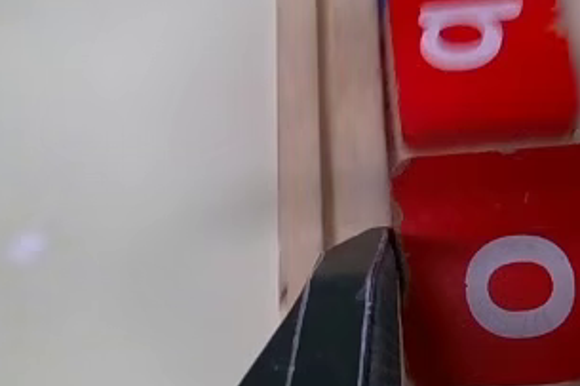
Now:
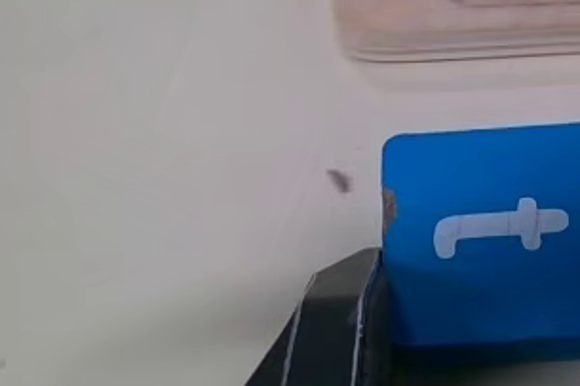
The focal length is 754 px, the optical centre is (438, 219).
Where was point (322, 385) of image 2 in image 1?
on the gripper
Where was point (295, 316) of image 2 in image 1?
on the gripper
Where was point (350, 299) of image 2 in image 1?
on the gripper
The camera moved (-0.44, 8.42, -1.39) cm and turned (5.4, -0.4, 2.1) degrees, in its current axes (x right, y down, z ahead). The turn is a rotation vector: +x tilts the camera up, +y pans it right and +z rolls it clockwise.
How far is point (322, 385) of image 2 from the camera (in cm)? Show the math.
Same point in image 1: it moves with the camera, so can't triangulate
Estimated depth ≈ 6.8 cm
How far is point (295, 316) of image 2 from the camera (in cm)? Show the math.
Same point in image 1: it moves with the camera, so can't triangulate
Estimated depth ≈ 7.5 cm
